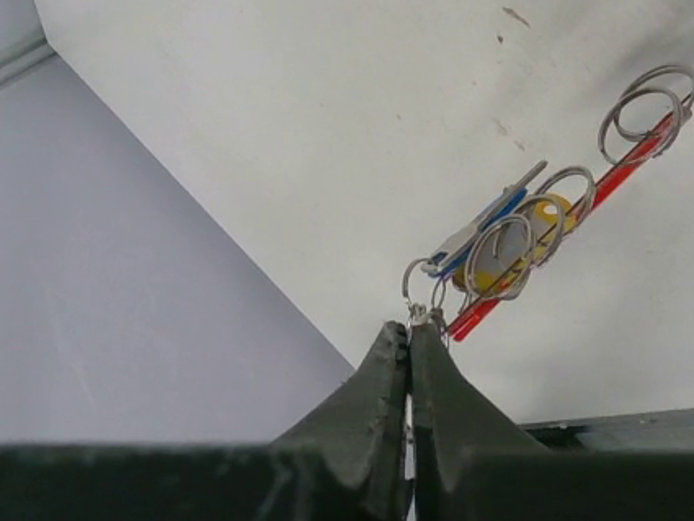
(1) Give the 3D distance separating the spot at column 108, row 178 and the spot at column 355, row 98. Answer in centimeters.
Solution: Just about 57.3 centimeters.
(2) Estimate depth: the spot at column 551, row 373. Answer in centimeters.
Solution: The spot at column 551, row 373 sits about 46.6 centimeters away.
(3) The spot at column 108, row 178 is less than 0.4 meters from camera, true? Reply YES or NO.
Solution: NO
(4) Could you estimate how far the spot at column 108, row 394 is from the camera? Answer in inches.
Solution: Roughly 32.1 inches.
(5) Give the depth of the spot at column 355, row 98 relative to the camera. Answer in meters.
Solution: It's 0.418 meters away.
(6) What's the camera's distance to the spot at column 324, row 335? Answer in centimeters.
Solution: I'd say 89.2 centimeters.
